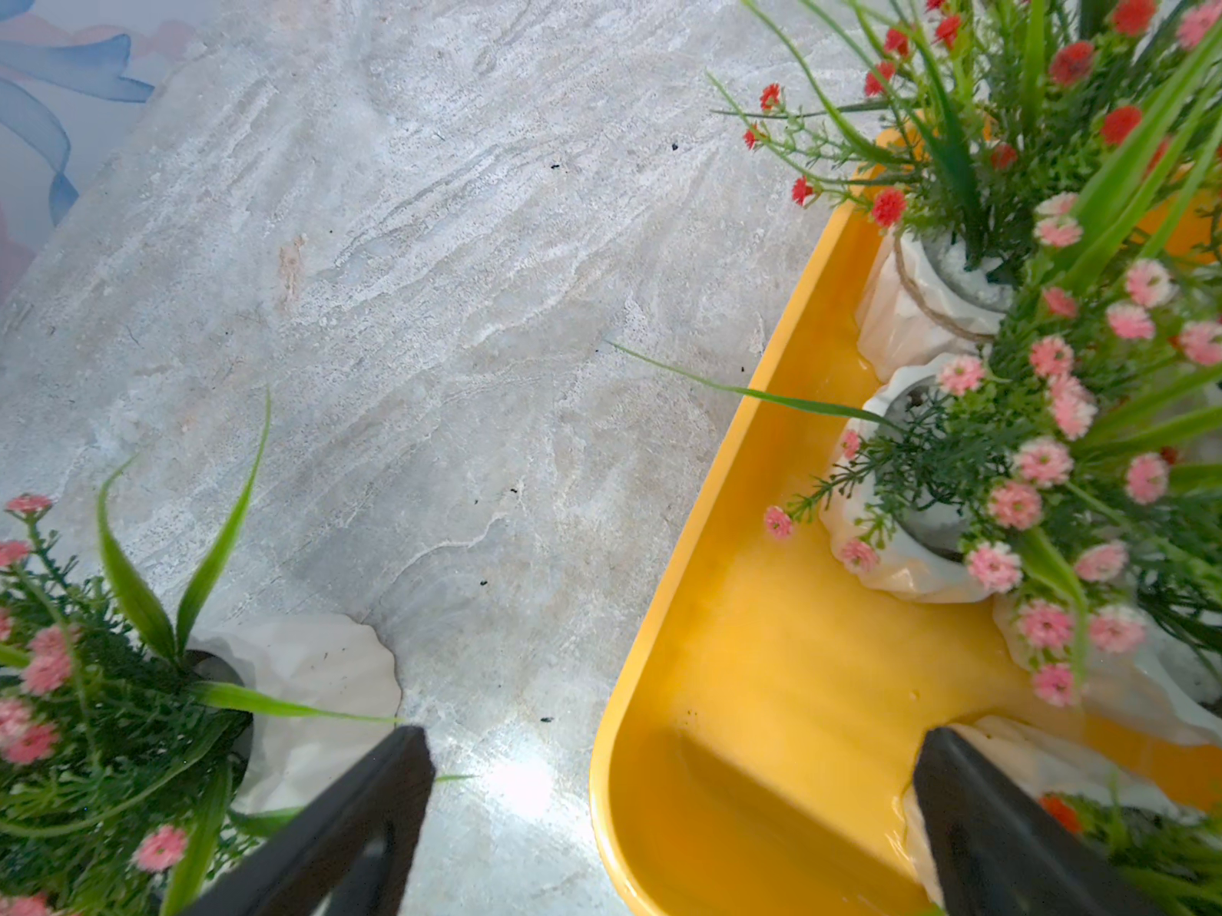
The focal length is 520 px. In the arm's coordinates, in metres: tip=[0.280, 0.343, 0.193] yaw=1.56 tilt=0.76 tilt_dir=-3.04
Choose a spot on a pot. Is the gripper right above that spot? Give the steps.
Pot: pixel (904, 337)
Going straight down, the gripper lands at: (720, 671)
Offset right in the picture: about 0.092 m
Offset up in the picture: about 0.147 m
Picture right, in the arm's axes = (cos(yaw), sin(yaw)) = (cos(1.56), sin(1.56)) = (0.011, 1.000)
Picture up, in the arm's axes = (-sin(yaw), cos(yaw)) = (-1.000, 0.011)
Move = offset right * picture right + offset up * picture up = 0.092 * (0.011, 1.000) + 0.147 * (-1.000, 0.011) = (-0.146, 0.094) m
Target = tip + move = (0.280, 0.343) + (-0.146, 0.094) = (0.134, 0.437) m
Length of the move = sqrt((-0.146)^2 + 0.094^2) = 0.174 m
Lined up (within 0.02 m)? 0.174 >= 0.02, so no
